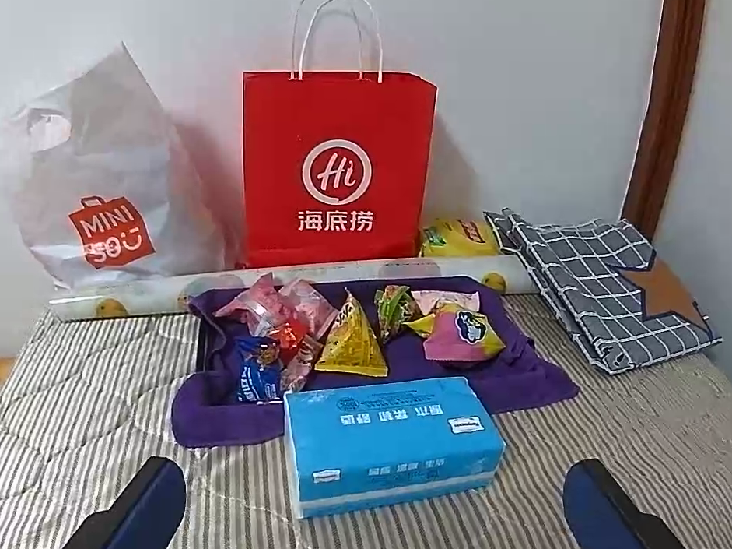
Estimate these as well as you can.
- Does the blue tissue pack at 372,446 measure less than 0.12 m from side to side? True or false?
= True
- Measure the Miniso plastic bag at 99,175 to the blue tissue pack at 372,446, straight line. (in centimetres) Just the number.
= 40.6
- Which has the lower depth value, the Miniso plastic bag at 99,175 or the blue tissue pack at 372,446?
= blue tissue pack
